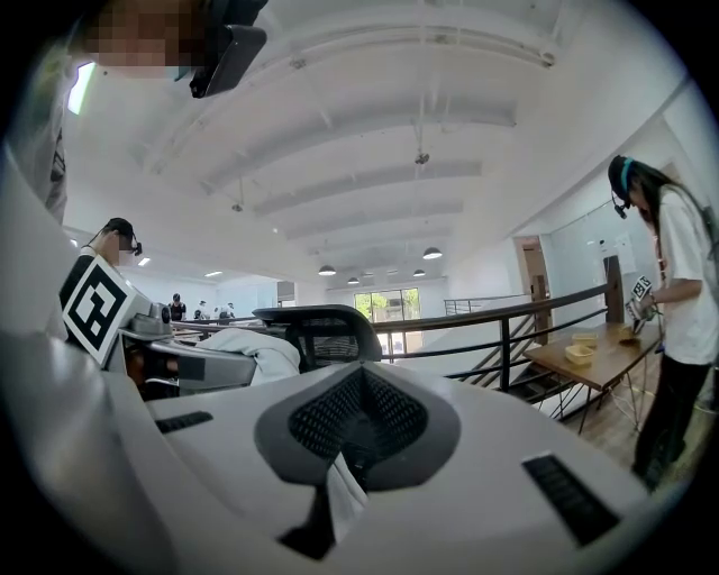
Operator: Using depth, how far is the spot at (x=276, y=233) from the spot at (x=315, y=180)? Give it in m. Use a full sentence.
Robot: The spot at (x=315, y=180) lies at a distance from the spot at (x=276, y=233) of about 2.56 m.
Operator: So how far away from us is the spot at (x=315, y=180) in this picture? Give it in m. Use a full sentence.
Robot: The estimated depth of the spot at (x=315, y=180) from the camera is 3.27 m.
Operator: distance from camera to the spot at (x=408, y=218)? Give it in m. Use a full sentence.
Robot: Looking through the camera, the spot at (x=408, y=218) is about 4.73 m away.
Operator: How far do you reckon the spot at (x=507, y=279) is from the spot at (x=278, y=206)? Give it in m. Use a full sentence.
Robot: The Euclidean distance from the spot at (x=507, y=279) to the spot at (x=278, y=206) measures 6.06 m.
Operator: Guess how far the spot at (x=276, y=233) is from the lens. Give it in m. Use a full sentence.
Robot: From the lens, the spot at (x=276, y=233) is about 5.05 m away.
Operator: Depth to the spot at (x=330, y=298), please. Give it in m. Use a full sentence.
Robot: The spot at (x=330, y=298) lies at roughly 8.37 m from the camera.
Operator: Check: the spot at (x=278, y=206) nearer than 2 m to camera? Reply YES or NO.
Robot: NO
